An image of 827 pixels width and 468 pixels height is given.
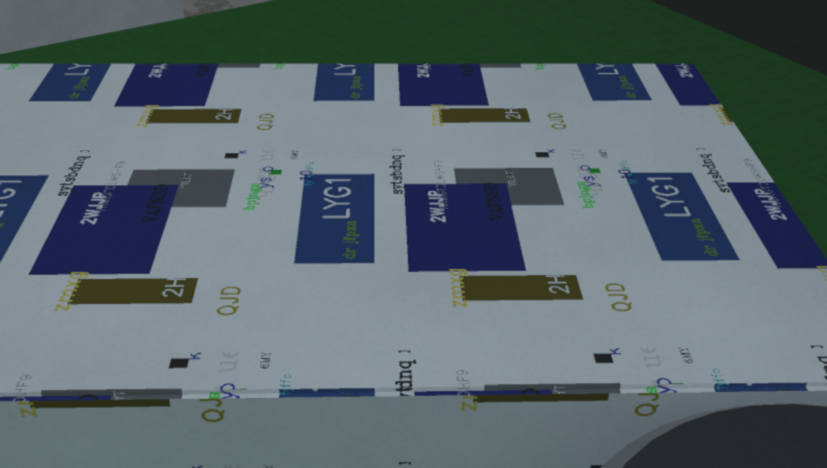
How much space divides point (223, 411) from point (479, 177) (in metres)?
0.086

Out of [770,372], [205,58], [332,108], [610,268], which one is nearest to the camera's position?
[770,372]

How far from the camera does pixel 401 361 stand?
6.59 inches

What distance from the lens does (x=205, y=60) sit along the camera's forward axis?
13.95 inches

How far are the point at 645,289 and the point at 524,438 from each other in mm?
40

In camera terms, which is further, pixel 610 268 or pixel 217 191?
pixel 217 191

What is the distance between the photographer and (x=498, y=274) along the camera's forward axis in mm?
189

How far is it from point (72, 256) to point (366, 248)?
5.8cm

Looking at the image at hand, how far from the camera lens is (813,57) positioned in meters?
0.354

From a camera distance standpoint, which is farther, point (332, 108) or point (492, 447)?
point (332, 108)

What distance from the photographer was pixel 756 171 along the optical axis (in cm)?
22.5

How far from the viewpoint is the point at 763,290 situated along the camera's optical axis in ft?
0.611

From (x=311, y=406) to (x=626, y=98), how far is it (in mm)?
136

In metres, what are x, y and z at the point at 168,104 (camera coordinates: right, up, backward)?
(-0.063, 0.033, -0.249)

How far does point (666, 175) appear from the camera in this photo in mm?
223

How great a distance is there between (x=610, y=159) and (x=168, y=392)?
0.119 m

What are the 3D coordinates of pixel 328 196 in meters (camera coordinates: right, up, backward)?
(-0.019, 0.008, -0.213)

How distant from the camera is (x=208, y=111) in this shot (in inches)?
9.70

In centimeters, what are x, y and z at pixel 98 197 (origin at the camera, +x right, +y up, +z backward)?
(-6.9, 0.8, -21.1)

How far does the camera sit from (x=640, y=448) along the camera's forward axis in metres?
0.149

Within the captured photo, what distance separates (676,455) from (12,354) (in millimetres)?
112

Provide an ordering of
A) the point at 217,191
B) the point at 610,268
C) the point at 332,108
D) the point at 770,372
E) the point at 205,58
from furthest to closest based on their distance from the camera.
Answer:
the point at 205,58
the point at 332,108
the point at 217,191
the point at 610,268
the point at 770,372
